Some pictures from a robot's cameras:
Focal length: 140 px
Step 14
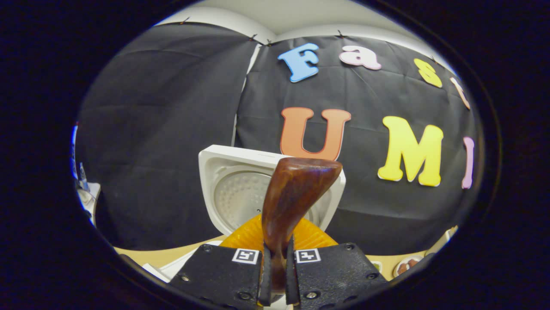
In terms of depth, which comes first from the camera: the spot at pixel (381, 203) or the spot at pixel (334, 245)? The spot at pixel (334, 245) is closer to the camera.
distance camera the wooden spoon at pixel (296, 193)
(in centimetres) The depth is 6.3 cm.
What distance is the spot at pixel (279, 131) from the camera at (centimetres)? Depth: 64.0 cm.
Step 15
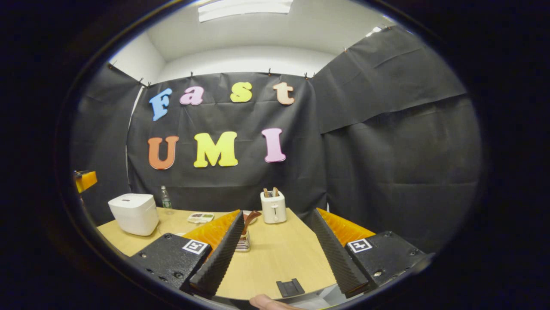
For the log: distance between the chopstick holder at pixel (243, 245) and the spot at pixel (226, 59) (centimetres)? 213.1 cm
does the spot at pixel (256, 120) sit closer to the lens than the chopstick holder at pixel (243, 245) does no
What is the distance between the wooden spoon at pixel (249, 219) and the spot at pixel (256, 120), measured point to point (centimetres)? That's roughly 89.2 cm.
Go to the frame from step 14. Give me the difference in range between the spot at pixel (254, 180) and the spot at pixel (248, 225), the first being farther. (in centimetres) Depth difference is 7.2 cm.
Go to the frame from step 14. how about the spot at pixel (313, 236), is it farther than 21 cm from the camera no
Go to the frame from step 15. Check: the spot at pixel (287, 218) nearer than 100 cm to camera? yes
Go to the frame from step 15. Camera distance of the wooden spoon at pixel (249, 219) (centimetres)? Maybe 42.3 cm.
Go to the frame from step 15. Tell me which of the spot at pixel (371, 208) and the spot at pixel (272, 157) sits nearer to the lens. The spot at pixel (371, 208), it seems.
